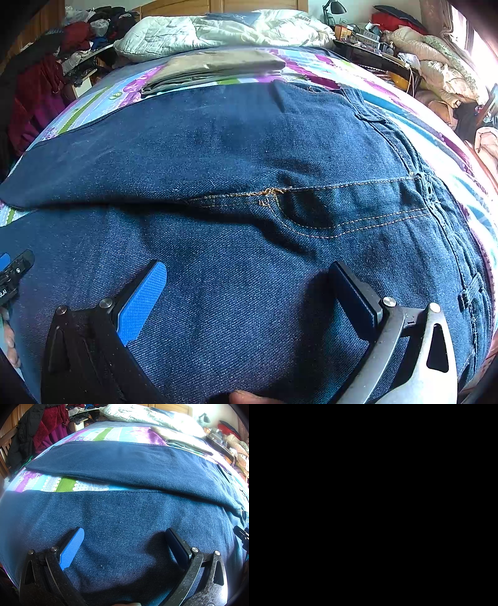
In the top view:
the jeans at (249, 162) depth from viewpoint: 13.8 centimetres
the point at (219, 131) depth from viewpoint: 16.6 centimetres
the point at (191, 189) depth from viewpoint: 12.1 centimetres
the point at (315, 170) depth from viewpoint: 12.8 centimetres
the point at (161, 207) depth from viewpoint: 12.6 centimetres
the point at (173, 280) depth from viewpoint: 9.9 centimetres
